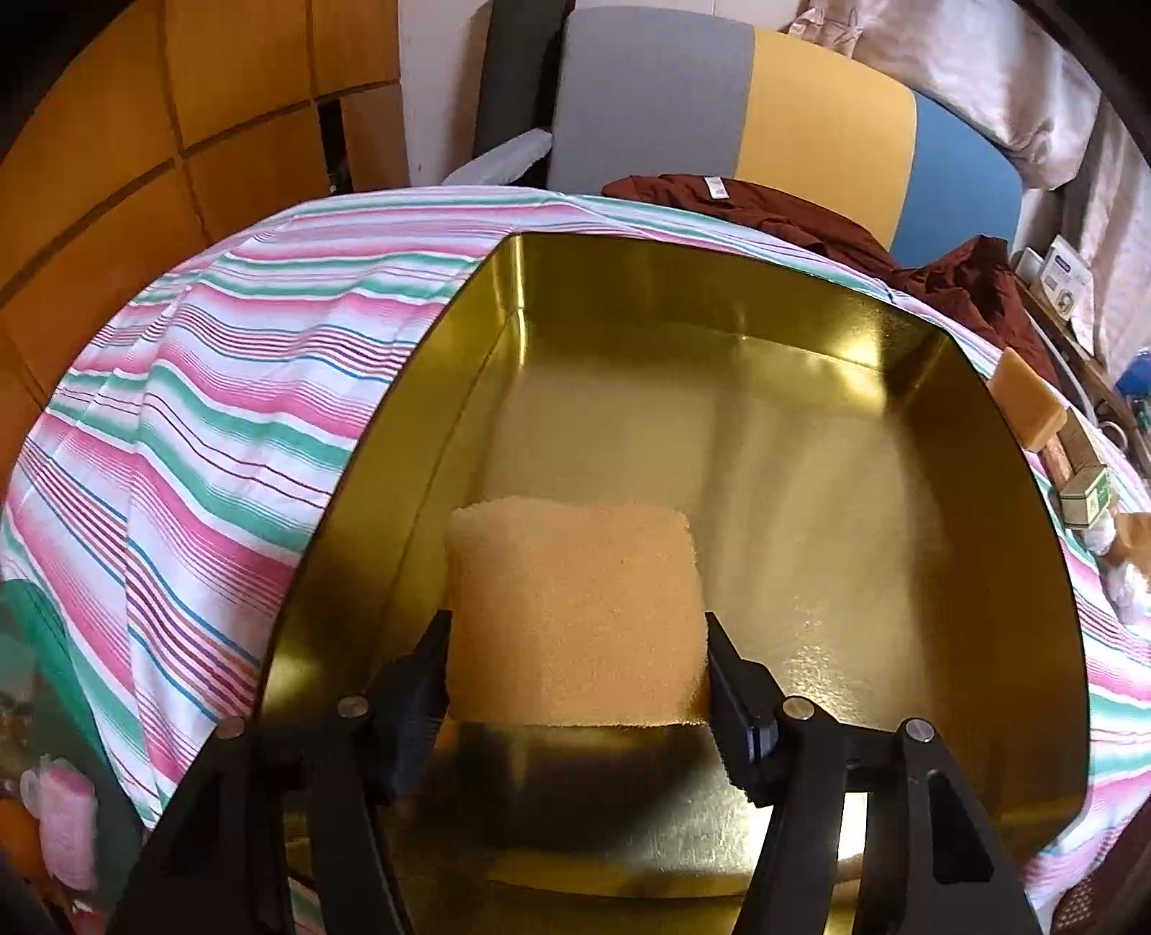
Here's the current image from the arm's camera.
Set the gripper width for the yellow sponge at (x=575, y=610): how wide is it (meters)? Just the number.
0.058
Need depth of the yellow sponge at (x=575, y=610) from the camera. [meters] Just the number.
0.096
